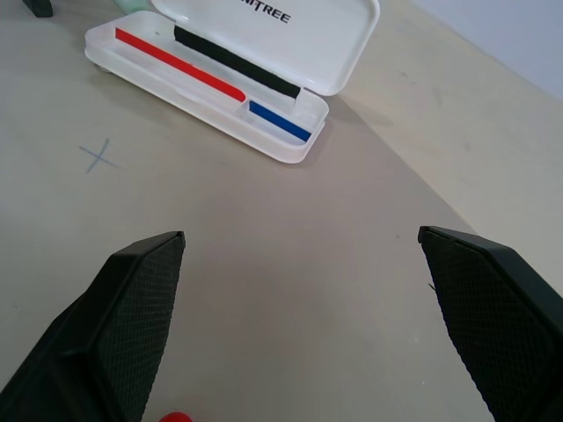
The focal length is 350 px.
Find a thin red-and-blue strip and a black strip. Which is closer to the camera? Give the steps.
Thin red-and-blue strip: pixel (194, 71), depth ≈ 27.4 cm
Black strip: pixel (233, 64), depth ≈ 31.2 cm
Comparison: 27.4 < 31.2
Answer: thin red-and-blue strip
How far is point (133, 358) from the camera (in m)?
0.067
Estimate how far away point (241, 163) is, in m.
0.261
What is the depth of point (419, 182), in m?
0.306
